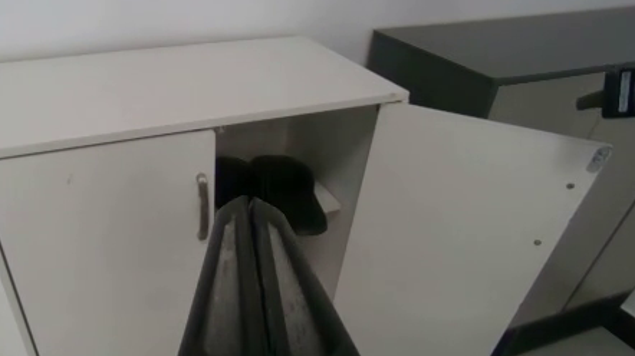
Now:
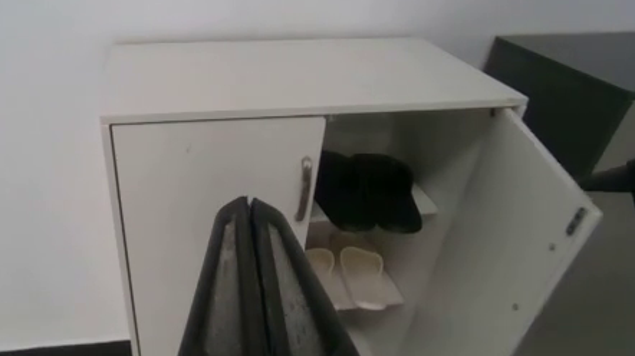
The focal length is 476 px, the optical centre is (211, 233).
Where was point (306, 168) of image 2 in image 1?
[202, 184]
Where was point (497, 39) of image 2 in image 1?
[375, 32]
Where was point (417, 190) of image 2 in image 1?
[319, 188]
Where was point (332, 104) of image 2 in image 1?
[219, 115]
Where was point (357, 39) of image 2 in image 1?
[242, 41]
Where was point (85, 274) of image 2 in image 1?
out of view
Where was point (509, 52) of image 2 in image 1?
[388, 44]
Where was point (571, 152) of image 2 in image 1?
hidden
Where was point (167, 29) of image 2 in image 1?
[38, 43]
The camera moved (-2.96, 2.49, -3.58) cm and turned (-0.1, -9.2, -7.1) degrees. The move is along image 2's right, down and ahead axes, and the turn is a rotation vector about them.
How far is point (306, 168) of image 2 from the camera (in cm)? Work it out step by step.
Match in image 1: (202, 184)
Lens distortion: small
Corrected for the turn = (202, 184) rotated by (0.1, 9.2, 7.1) degrees = (285, 187)
Shift in x = 285 - 306 = -21 px
Pixels from centre = 285 - 211 = 74 px
Depth = (focal length × move right - pixels from centre × move ahead) / shift = (476 × (-2.96) - 74 × (-3.58)) / (-21) = (-1408.96 - (-264.92)) / (-21) = -1144.04 / (-21) = 54.5 cm
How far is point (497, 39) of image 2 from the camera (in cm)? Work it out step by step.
Match in image 1: (375, 32)
Lens distortion: small
Corrected for the turn = (375, 32) rotated by (0.1, 9.2, 7.1) degrees = (493, 44)
Shift in y = 44 - 39 = 5 px, too small to triangulate
Estimated depth ≈ 77.3 cm
